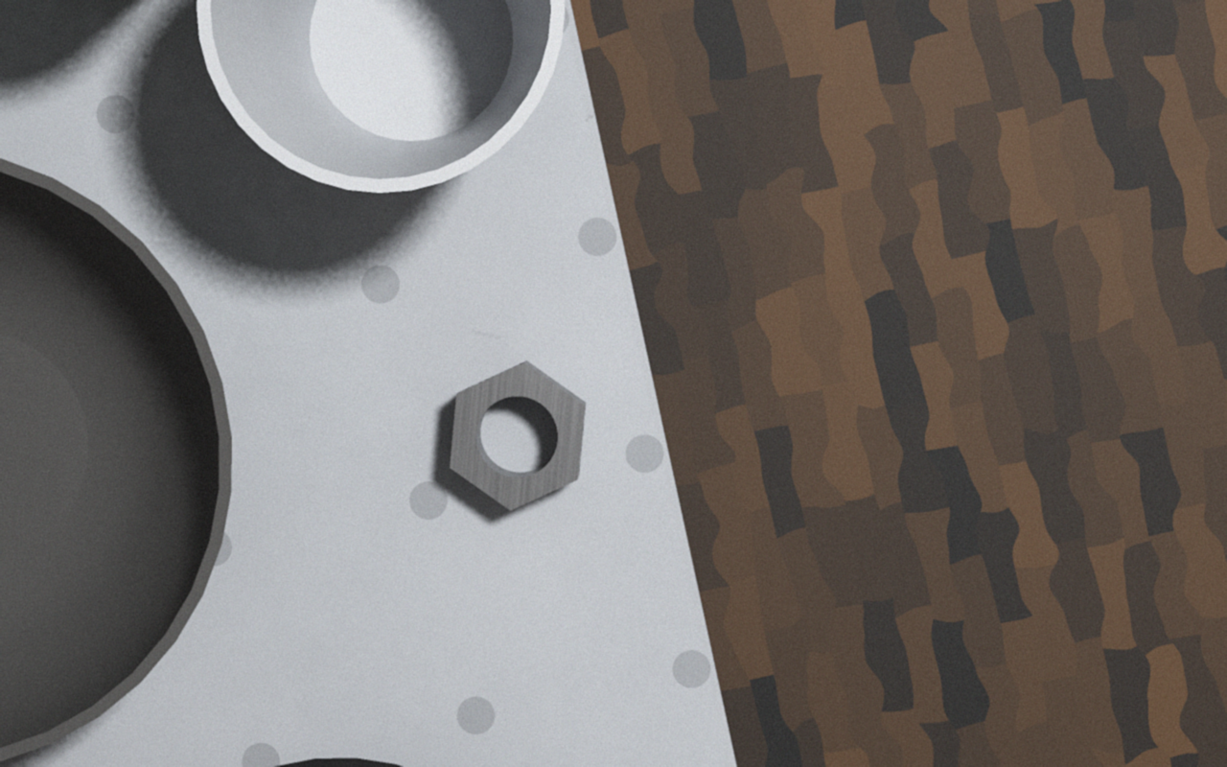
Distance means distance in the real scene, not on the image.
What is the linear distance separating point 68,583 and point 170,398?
5.6cm

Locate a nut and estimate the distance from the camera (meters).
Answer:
[497, 476], 0.670 meters

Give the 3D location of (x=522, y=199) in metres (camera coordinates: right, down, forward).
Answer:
(-0.023, -0.047, 0.684)

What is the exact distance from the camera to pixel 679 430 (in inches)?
57.39

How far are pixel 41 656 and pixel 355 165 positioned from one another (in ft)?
0.503

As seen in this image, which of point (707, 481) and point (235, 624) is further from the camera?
point (707, 481)

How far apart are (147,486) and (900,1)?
33.38 inches

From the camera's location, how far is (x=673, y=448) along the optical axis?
4.784ft

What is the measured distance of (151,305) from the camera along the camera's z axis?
25.86 inches

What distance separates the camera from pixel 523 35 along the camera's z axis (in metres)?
0.653

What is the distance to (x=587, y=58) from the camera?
1449mm

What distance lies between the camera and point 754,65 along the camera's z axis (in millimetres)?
1449

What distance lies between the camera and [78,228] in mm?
652

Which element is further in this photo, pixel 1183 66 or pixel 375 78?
pixel 1183 66

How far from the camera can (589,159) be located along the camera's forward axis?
0.684 metres

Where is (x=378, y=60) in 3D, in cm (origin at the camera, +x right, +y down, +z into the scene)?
(-5.9, -8.1, 67.9)

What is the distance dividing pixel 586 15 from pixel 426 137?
30.76 inches

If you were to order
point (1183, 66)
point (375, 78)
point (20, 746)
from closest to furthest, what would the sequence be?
1. point (20, 746)
2. point (375, 78)
3. point (1183, 66)
